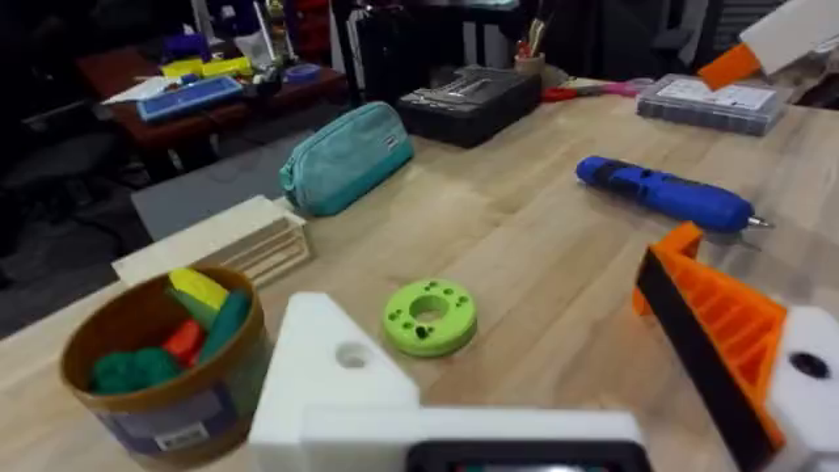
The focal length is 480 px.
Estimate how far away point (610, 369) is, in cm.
39.5
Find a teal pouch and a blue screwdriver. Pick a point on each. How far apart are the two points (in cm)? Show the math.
Teal pouch: at (349, 156), depth ≈ 66.7 cm
Blue screwdriver: at (669, 197), depth ≈ 53.8 cm
Gap across the image ≈ 38.5 cm
Depth gap = 66.7 − 53.8 = 12.9 cm
Total distance = √(gap across the image² + depth gap²) = √(38.5² + 12.9²) = 40.6 cm
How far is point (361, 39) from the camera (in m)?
2.593
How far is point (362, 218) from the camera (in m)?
0.636
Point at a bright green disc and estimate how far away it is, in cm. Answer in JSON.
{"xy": [429, 316], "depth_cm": 46.4}
